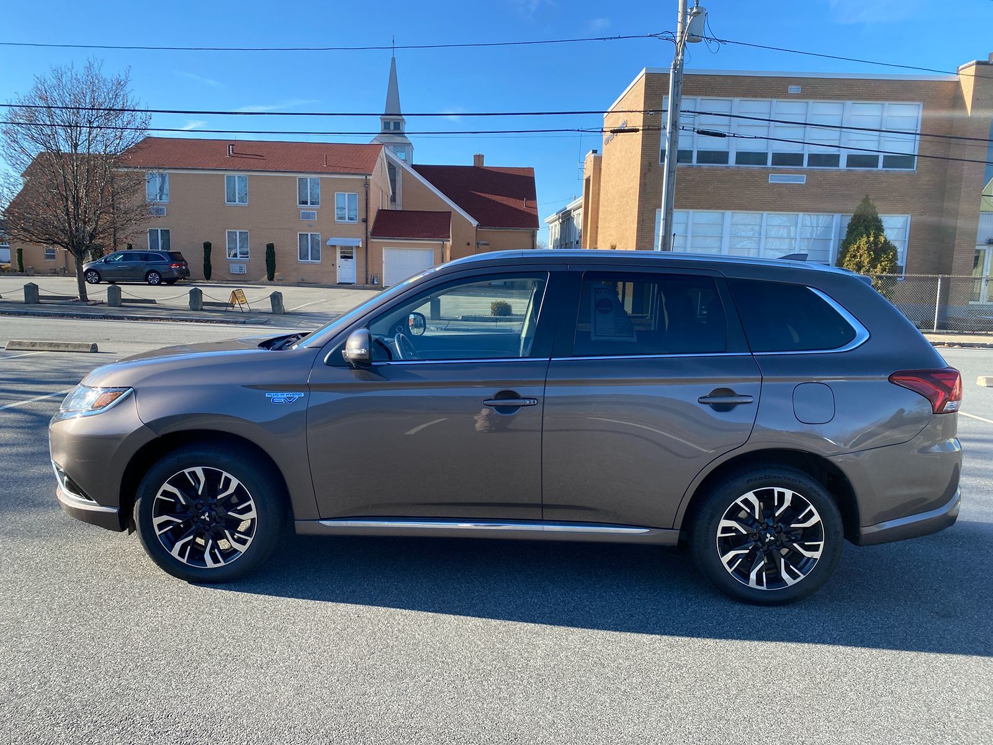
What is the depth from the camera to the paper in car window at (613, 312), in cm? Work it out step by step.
Edges: (609, 283), (609, 341)
Real span across the view ≈ 32.2 cm
Span in the image = 341 − 283 = 58 px
Focal length ≈ 700 px
Distance from the camera = focal length × real span / span in the image = 700 × 32.2 / 58 = 388.6 cm
